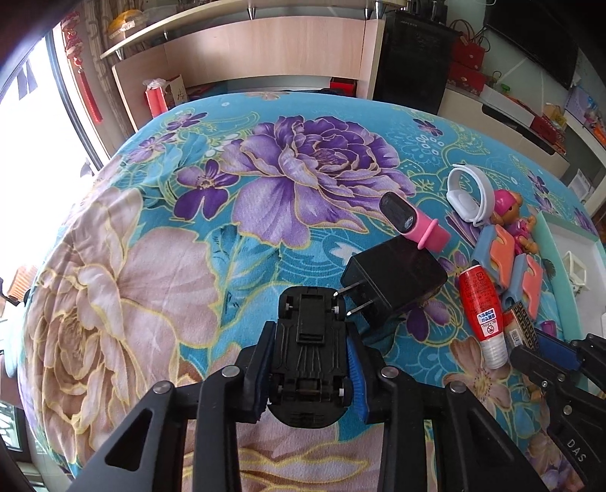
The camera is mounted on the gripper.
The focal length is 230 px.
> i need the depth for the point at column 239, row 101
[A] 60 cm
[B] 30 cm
[B] 30 cm
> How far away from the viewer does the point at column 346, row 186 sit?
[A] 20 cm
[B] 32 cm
[A] 20 cm
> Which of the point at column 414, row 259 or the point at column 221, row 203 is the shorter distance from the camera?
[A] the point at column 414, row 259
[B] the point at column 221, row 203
[A] the point at column 414, row 259
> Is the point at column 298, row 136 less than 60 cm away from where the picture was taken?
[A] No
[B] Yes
[B] Yes
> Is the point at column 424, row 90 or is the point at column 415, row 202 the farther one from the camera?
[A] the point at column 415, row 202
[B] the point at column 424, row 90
[B] the point at column 424, row 90
